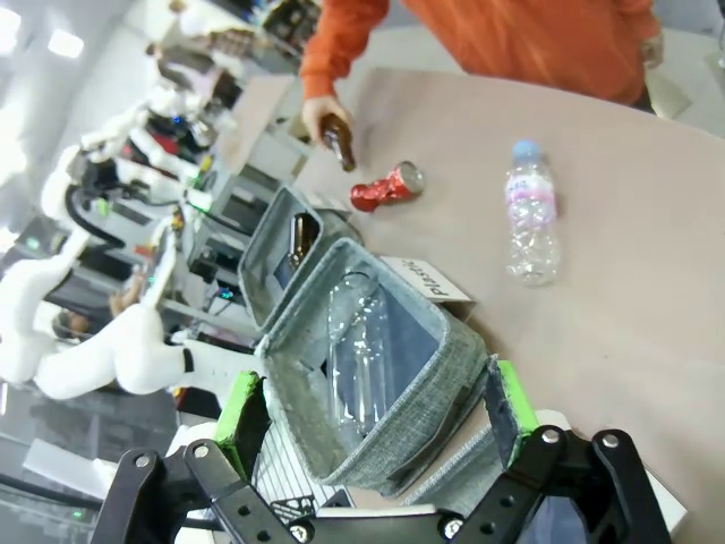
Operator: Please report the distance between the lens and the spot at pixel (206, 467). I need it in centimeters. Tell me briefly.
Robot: The spot at pixel (206, 467) sits 9.2 cm from the camera.
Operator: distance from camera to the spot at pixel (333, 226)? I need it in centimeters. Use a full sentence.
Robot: From where the picture was taken, the spot at pixel (333, 226) is about 66.0 cm away.
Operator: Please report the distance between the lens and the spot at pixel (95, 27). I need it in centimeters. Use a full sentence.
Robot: Relative to the camera, the spot at pixel (95, 27) sits at a depth of 329.7 cm.
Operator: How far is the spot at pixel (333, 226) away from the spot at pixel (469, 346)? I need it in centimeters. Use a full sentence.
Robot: The segment joining the spot at pixel (333, 226) and the spot at pixel (469, 346) has a length of 34.8 cm.
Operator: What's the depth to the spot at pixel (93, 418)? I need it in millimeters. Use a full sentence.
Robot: The range from the camera to the spot at pixel (93, 418) is 3102 mm.
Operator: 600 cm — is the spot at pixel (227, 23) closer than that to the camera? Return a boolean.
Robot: True
